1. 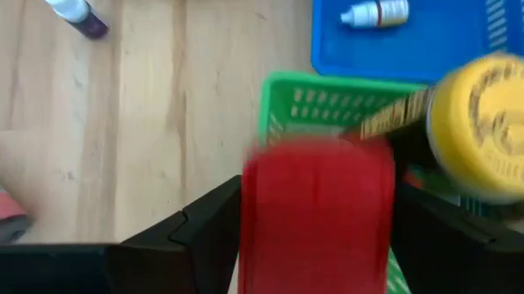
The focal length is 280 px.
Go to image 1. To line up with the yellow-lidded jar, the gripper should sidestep right.
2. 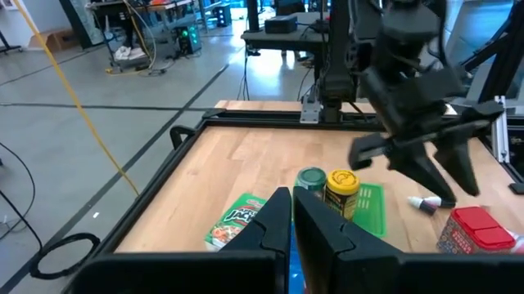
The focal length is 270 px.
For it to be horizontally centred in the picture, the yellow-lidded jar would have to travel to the left.
